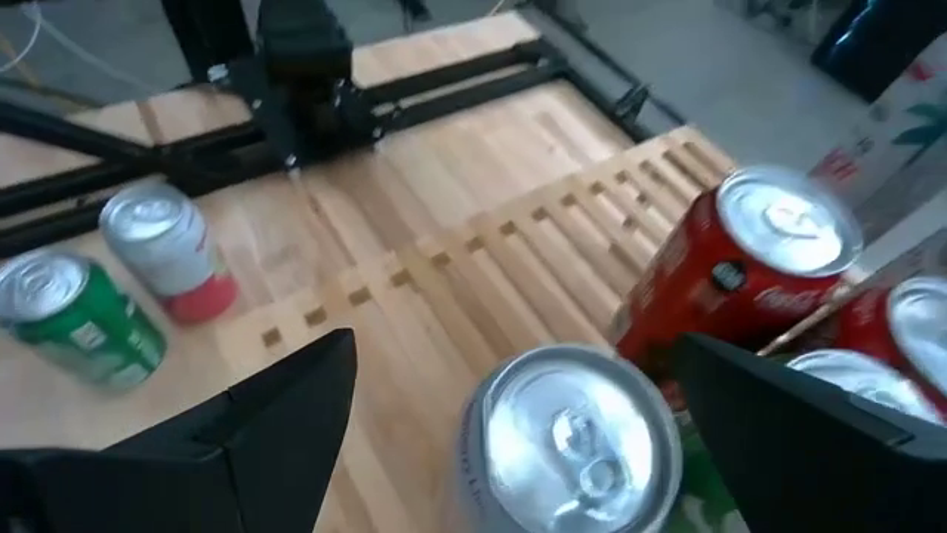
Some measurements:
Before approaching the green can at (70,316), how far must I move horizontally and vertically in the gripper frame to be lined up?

27.8 cm to the left, 8.2 cm down

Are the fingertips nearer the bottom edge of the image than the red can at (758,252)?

yes

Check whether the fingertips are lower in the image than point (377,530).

no

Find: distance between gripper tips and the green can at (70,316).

roughly 34.0 cm

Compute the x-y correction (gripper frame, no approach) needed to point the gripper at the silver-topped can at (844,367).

10.1 cm to the right, 2.5 cm down

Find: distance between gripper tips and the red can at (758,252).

roughly 11.7 cm

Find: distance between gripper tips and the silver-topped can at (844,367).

roughly 10.8 cm

